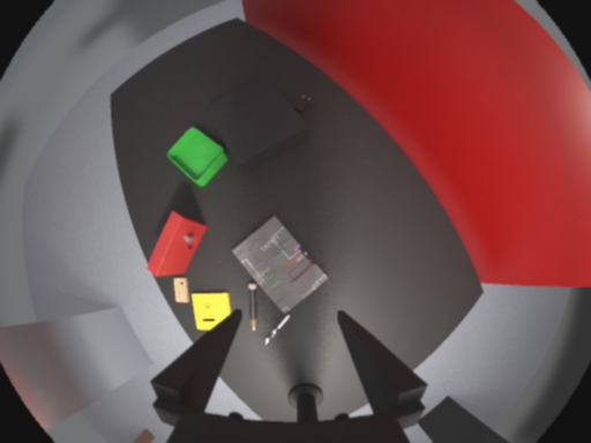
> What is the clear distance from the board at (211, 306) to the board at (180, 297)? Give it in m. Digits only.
0.017
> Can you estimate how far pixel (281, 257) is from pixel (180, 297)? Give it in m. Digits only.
0.277
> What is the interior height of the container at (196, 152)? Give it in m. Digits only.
0.033
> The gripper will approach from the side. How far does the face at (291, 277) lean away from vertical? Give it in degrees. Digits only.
90
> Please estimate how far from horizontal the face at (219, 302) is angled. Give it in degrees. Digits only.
0
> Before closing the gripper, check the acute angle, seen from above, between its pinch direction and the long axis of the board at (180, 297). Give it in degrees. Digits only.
84
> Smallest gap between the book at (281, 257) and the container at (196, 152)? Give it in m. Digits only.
0.185
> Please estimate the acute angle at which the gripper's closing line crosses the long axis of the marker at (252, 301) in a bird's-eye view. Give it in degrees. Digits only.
89
